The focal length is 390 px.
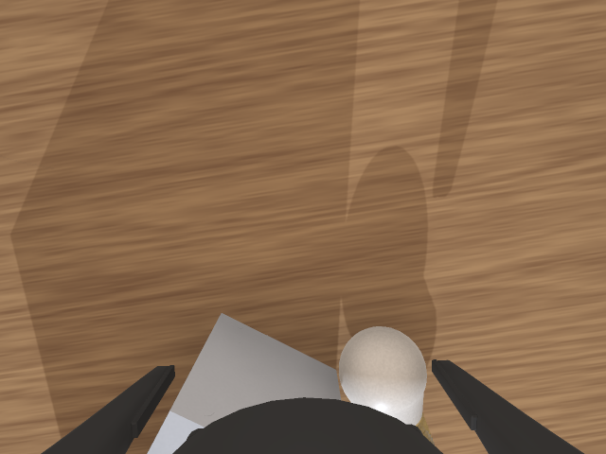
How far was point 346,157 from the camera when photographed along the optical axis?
14.4cm

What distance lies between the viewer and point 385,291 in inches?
6.01

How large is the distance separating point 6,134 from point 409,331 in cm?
16.8

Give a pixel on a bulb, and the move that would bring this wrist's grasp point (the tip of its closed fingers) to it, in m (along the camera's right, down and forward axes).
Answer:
(385,375), offset (0.026, 0.000, -0.006)

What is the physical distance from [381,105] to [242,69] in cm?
5.1

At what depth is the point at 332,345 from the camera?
156 mm

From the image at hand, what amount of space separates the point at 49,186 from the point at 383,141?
12.4 cm

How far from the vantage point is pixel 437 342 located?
6.15 inches

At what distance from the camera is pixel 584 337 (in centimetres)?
15.6

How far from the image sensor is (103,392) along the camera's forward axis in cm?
15.9

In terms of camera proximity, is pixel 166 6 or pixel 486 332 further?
pixel 486 332

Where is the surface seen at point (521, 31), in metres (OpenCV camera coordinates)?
(0.076, -0.068, 0.137)

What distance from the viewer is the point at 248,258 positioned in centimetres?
15.0

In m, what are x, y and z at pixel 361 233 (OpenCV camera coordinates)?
(0.022, 0.002, 0.149)

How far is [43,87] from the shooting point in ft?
0.457

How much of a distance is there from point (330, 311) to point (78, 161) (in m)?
0.110
